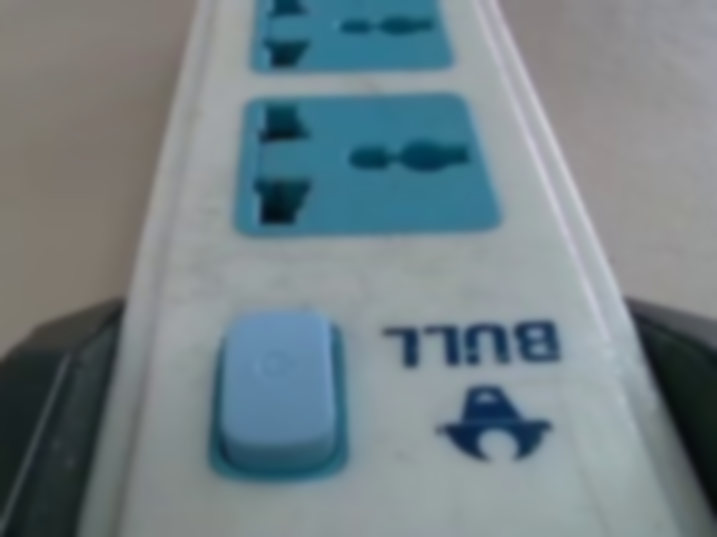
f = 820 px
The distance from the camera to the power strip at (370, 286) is 9.0 cm.
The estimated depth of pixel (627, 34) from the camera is 20.1 cm.
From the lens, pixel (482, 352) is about 8.2 cm away.
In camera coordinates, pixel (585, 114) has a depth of 17.4 cm.
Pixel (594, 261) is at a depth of 9.4 cm.
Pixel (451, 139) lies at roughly 11.2 cm from the camera.
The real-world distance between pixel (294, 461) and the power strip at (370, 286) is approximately 2.5 cm.
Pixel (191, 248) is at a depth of 9.5 cm.
